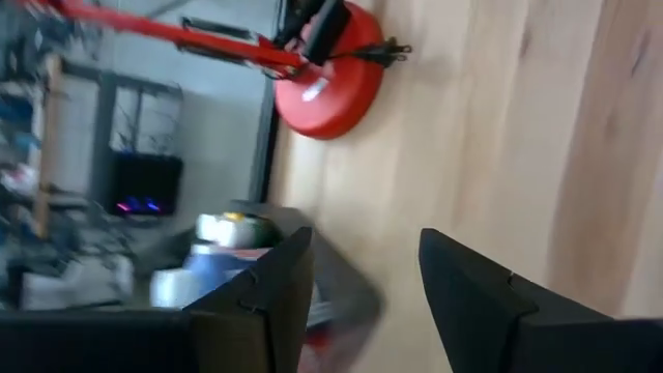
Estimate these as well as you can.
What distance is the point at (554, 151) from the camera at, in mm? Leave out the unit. 229
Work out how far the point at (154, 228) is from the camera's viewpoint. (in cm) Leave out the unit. 285.3
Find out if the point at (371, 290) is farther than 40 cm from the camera no
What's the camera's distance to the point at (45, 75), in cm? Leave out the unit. 223.5
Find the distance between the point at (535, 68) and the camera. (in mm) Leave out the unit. 240
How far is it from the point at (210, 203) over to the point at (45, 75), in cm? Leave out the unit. 140.5
